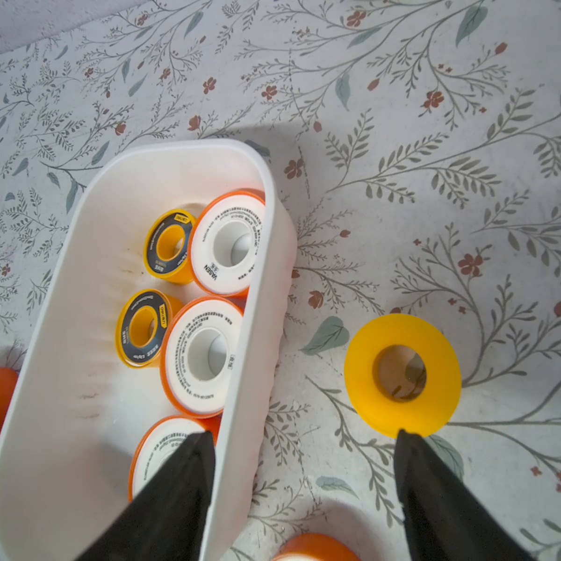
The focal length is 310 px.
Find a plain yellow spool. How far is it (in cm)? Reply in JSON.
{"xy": [420, 415], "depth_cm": 15.5}
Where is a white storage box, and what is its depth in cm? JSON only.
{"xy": [86, 404], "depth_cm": 24.0}
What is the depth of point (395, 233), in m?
0.208
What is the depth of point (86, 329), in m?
0.237
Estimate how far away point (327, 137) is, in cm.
24.7
